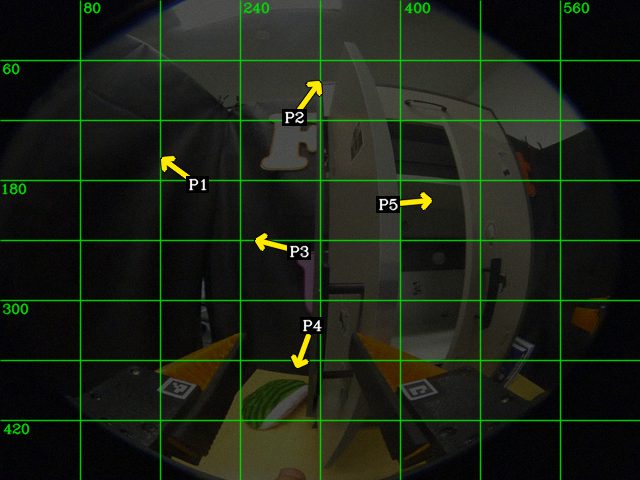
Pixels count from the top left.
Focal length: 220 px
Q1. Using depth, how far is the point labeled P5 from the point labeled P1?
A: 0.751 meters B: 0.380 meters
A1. A

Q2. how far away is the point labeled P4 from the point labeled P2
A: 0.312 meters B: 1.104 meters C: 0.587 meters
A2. B

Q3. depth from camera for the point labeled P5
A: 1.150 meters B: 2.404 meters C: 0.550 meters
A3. C

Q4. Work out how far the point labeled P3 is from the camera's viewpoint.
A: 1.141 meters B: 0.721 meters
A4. B

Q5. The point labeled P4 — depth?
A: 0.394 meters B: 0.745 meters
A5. B

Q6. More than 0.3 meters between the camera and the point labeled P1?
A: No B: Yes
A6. B

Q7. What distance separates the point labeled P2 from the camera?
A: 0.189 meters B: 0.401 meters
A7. B

